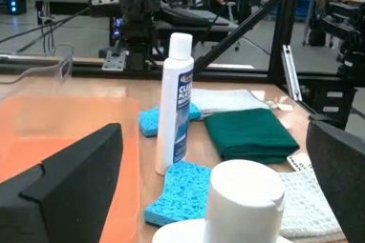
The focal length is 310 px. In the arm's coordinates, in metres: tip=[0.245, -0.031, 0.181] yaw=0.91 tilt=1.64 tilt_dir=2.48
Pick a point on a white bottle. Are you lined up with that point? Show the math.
White bottle: at (244, 190)
Where the gripper would land, going straight down: (208, 170)
Gap right in the image: about 0.011 m
Gap up in the image: about -0.011 m
Image right, in the arm's axes = (cos(yaw), sin(yaw)) = (cos(0.91), sin(0.91)) = (0.614, 0.790)
Image up, in the arm's axes = (-sin(yaw), cos(yaw)) = (-0.790, 0.614)
Move = gap right * image right + gap up * image up = 0.011 * (0.614, 0.790) + (-0.011) * (-0.790, 0.614) = (0.015, 0.002) m
Goal = tip + move = (0.245, -0.031) + (0.015, 0.002) = (0.260, -0.029) m
Distance to move = sqrt(0.015^2 + 0.002^2) = 0.015 m
Lined up (within 0.02 m)? 0.015 < 0.02, so yes
